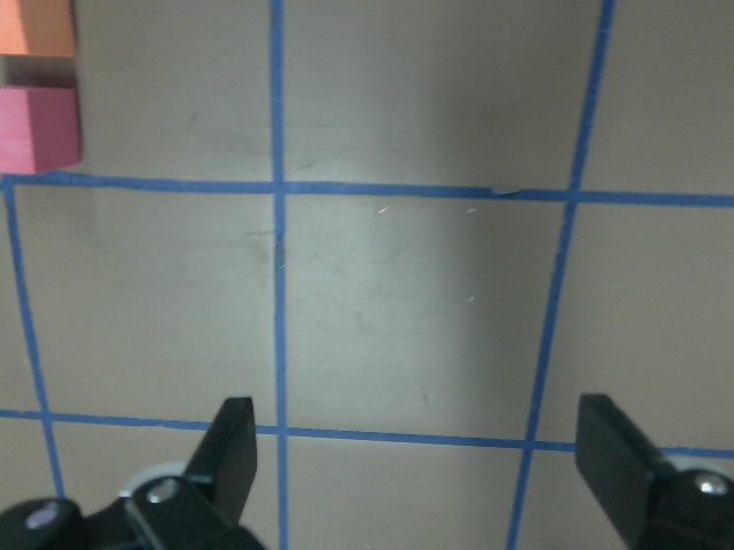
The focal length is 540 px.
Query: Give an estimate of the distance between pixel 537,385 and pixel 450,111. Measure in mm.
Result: Straight-line distance, pixel 537,385 to pixel 450,111: 258 millimetres.
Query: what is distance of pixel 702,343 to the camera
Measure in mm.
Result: The camera depth at pixel 702,343 is 470 millimetres.
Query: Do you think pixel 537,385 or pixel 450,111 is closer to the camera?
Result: Of pixel 537,385 and pixel 450,111, the shallower in depth is pixel 450,111.
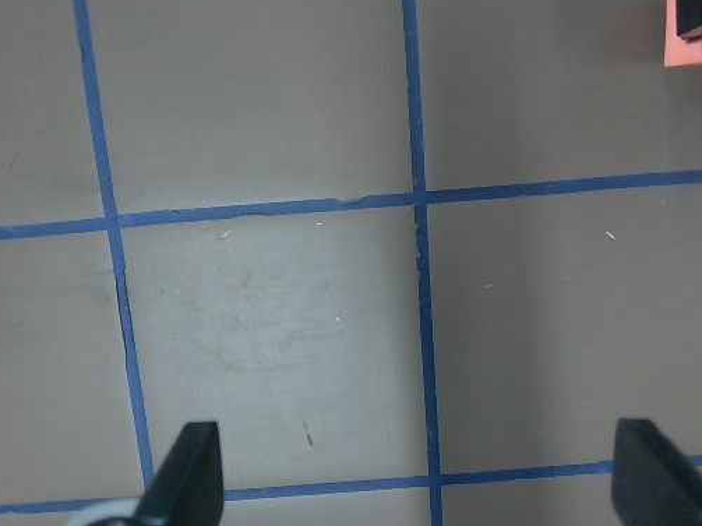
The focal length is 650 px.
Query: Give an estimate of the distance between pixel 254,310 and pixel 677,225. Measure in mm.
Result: Straight-line distance, pixel 254,310 to pixel 677,225: 340 millimetres.
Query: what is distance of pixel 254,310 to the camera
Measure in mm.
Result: The camera depth at pixel 254,310 is 524 millimetres.
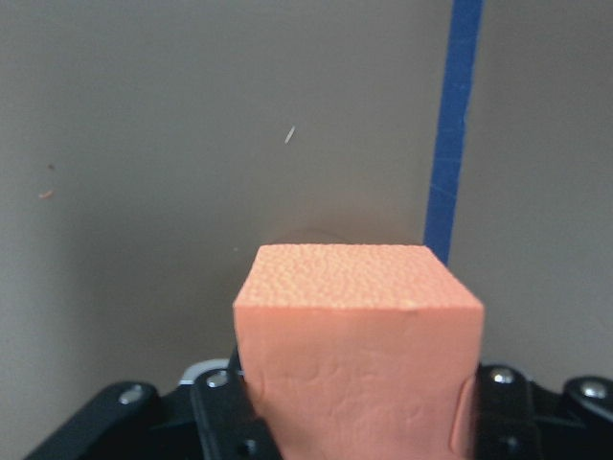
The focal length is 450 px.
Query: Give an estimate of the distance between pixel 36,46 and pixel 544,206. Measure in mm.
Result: Straight-line distance, pixel 36,46 to pixel 544,206: 183 millimetres.
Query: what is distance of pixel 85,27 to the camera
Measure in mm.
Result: The camera depth at pixel 85,27 is 148 millimetres.
